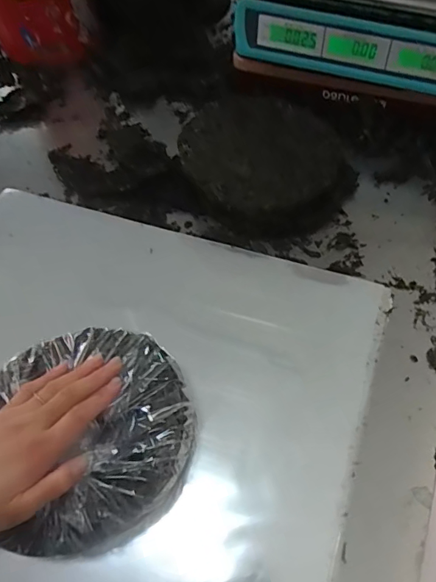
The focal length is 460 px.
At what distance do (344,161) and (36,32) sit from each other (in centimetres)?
47.1

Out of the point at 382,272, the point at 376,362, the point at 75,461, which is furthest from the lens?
the point at 382,272

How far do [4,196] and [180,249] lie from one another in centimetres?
23.9

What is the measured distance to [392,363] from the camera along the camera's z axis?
467 millimetres

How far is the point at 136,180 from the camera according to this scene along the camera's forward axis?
24.03 inches

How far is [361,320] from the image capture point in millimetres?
489

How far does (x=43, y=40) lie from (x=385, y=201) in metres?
0.543

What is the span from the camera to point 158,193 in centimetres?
60.9

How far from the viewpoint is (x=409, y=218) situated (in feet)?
1.870

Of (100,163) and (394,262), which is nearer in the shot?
(394,262)

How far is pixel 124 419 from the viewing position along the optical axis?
1.369ft

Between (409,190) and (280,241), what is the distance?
0.196m

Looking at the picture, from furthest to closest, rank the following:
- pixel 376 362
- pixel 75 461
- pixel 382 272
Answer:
pixel 382 272, pixel 376 362, pixel 75 461

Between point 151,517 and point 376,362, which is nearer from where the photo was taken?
point 151,517

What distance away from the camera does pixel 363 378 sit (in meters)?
0.461

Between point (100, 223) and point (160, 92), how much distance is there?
26.9 cm

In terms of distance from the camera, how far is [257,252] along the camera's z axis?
0.559 meters

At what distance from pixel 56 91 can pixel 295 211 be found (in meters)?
0.443

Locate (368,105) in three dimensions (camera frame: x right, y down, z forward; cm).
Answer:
(22.3, -26.7, 65.5)

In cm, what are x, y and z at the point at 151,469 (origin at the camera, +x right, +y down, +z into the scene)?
(-5.3, 15.3, 39.4)

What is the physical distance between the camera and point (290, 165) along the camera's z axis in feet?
1.835

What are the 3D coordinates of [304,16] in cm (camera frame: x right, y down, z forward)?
(11.3, -33.9, 58.0)

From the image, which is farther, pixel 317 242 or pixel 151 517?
pixel 317 242
